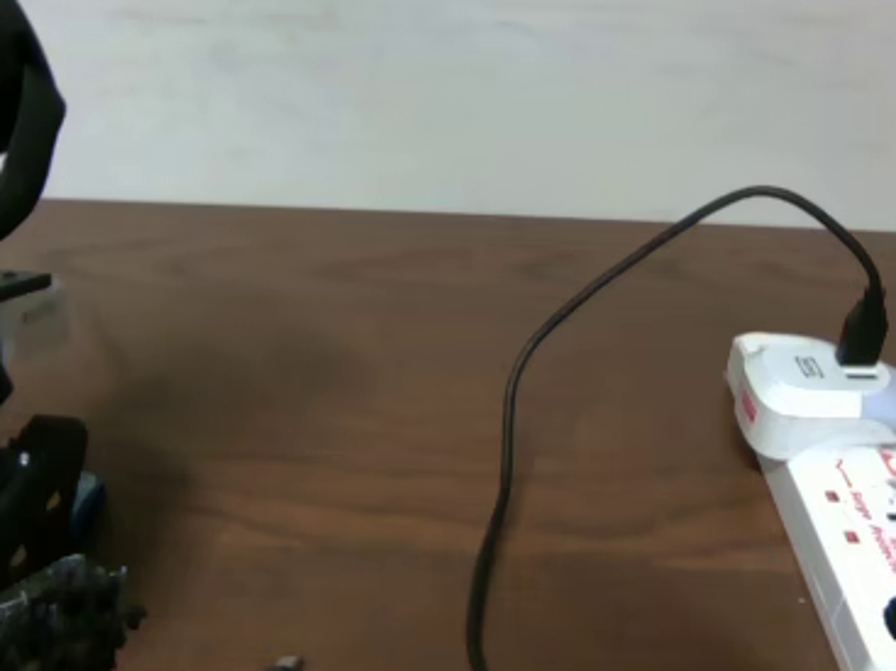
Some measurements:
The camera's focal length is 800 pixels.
The fingertips would draw even with the power strip near (823,416) after a forward move of 0.213m.
The arm's lateral step to align the jaws with the power strip near (823,416) is 0.137m to the right.
